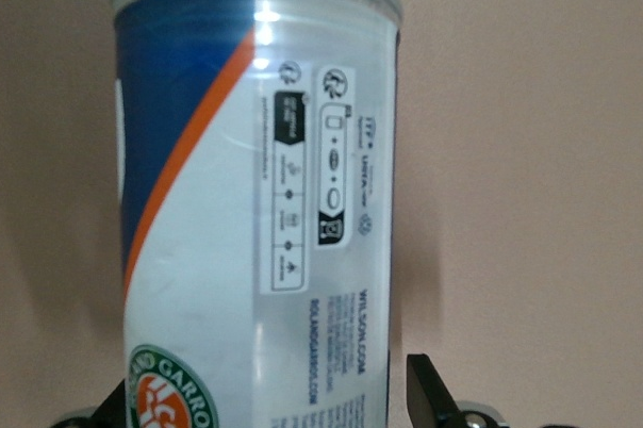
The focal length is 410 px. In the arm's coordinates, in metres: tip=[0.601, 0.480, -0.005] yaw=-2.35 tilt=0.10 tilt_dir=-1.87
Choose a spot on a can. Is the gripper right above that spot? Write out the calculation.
Can: pixel (259, 225)
Going straight down, the gripper lands at: (286, 364)
Error right in the picture: about -0.007 m
Error up in the picture: about 0.064 m
Picture right, in the arm's axes = (cos(yaw), sin(yaw)) = (cos(-2.35), sin(-2.35)) = (-0.703, -0.711)
Picture up, in the arm's axes = (-sin(yaw), cos(yaw)) = (0.711, -0.703)
Move = error right * picture right + error up * picture up = -0.007 * (-0.703, -0.711) + 0.064 * (0.711, -0.703) = (0.050, -0.040) m
New position = tip + move = (0.601, 0.480) + (0.050, -0.040) = (0.651, 0.440) m
Distance to move = sqrt(0.050^2 + (-0.040)^2) = 0.064 m
Lined up (within 0.02 m)? 0.064 >= 0.02, so no
